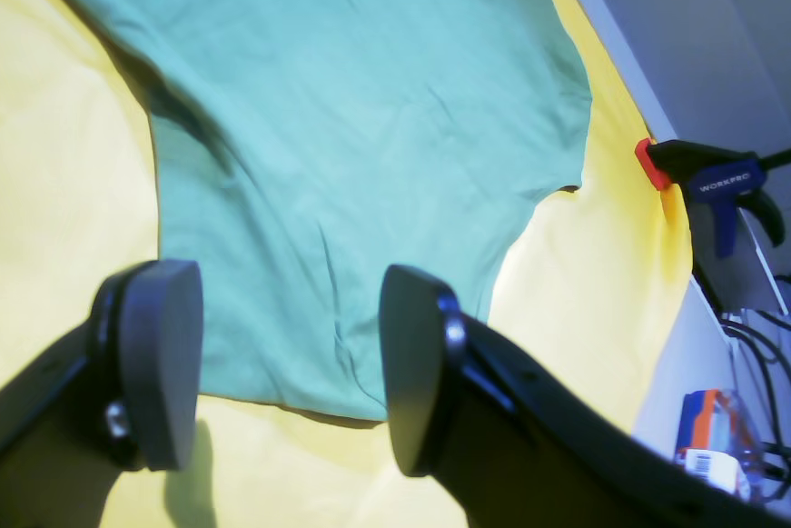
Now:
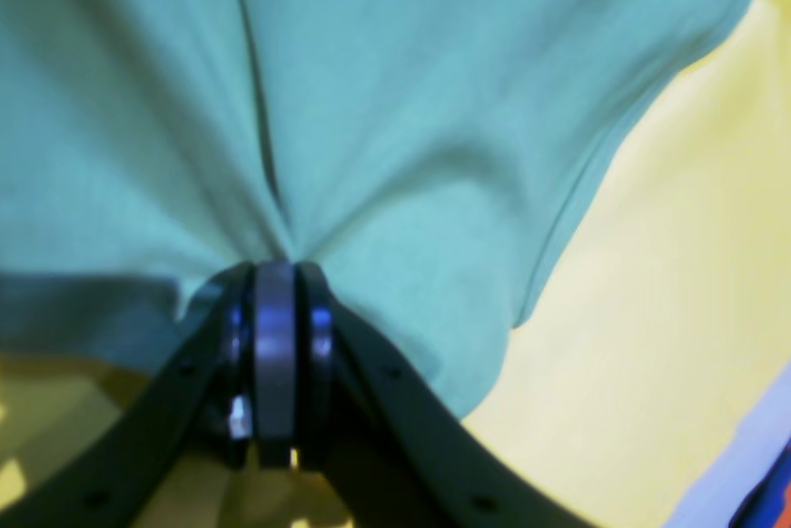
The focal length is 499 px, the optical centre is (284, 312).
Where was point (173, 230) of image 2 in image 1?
[300, 376]
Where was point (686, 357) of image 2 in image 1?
hidden
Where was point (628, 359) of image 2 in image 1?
hidden
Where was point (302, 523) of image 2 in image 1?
out of view
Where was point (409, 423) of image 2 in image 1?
on the gripper
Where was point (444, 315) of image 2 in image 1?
hidden
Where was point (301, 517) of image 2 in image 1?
out of view
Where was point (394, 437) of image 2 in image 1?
on the gripper
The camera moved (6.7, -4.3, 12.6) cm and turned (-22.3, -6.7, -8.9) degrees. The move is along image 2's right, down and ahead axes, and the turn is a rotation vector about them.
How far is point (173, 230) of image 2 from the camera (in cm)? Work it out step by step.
In image 1: (300, 376)
Lens distortion: small
Without the rotation = (300, 376) rotated by (22.3, 6.7, 8.9) degrees = (366, 185)
Disparity in x = 366 - 173 = 193 px
Pixels from centre = 366 - 284 = 82 px
Depth = (focal length × move right - pixels from centre × move ahead) / disparity = (499 × 6.7 - 82 × 12.6) / 193 = (3343.3 - 1033.2) / 193 = 2310.1 / 193 = 12.0 cm
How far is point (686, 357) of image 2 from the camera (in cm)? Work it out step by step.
In image 1: hidden, so can't triangulate
Depth by eye ≈ 24.5 cm
